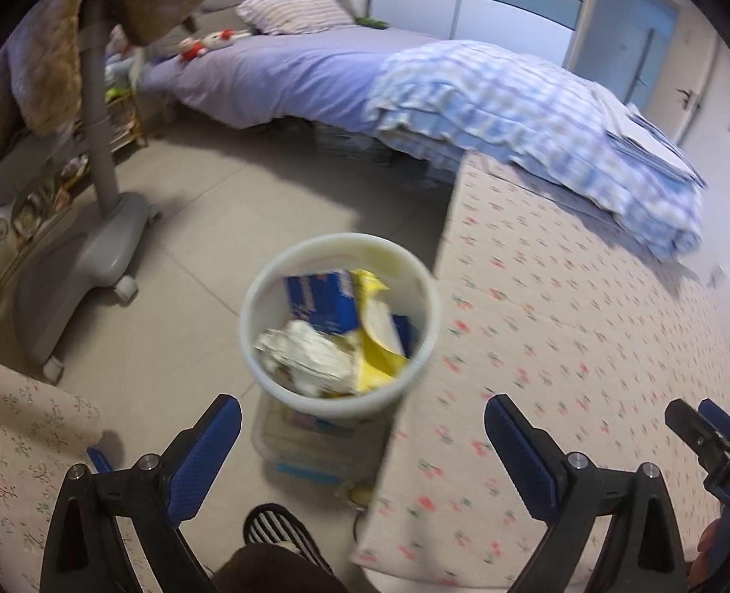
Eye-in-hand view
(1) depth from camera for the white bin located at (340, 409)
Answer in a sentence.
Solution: It's roughly 8.8 in from the lens.
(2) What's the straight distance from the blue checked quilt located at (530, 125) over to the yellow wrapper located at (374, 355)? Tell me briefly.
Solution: About 18.6 in, straight-line.
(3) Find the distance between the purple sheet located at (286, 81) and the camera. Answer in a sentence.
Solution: The camera is 26.3 in from the purple sheet located at (286, 81).
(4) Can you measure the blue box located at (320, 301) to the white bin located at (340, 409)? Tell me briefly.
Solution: Estimated: 4.2 in.
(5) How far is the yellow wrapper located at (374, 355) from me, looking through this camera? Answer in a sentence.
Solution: It's 10.7 in away.
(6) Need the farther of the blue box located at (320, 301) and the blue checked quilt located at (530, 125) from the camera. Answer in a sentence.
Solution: The blue checked quilt is the farther one.
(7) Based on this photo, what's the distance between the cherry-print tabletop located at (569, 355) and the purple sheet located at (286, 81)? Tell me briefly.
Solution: About 35.4 in apart.
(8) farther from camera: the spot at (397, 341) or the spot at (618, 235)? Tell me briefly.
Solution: the spot at (618, 235)
